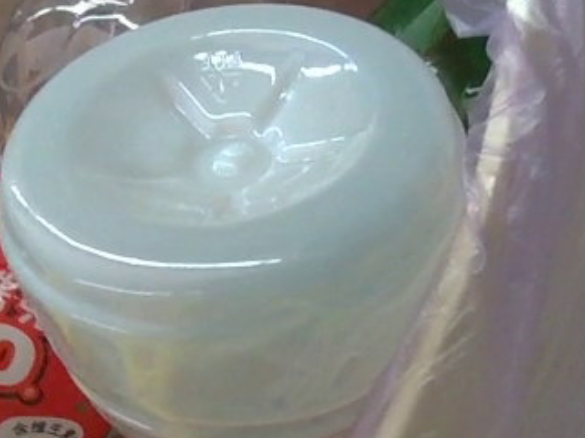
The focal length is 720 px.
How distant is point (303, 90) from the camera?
10.0 cm

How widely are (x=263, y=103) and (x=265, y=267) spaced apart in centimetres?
2.8

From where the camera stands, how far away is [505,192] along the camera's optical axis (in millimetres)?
83

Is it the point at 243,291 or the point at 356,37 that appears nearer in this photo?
the point at 243,291

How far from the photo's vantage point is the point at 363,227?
3.30 inches

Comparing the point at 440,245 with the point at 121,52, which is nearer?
the point at 440,245

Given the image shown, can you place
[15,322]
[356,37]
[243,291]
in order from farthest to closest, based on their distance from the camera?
1. [15,322]
2. [356,37]
3. [243,291]

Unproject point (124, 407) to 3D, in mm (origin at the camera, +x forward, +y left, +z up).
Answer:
(97, 23, -26)

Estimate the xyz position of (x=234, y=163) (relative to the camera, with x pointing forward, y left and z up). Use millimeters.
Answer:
(95, 8, 7)

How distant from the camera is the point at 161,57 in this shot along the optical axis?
107 millimetres

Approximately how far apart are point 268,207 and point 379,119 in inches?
0.73

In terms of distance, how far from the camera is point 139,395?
9.4cm

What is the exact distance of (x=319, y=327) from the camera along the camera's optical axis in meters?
0.086

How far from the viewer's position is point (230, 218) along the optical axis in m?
0.088

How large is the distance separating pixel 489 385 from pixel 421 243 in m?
0.019

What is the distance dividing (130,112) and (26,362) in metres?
0.057

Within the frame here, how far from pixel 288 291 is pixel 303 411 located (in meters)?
0.018

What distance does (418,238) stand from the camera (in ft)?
0.277

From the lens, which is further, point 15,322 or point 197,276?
point 15,322

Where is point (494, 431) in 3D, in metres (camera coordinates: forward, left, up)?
(0.085, -0.025, -0.026)

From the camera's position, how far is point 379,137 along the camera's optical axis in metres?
0.091

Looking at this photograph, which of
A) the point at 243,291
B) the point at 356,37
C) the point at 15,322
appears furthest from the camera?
the point at 15,322

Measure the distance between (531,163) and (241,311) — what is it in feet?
0.126
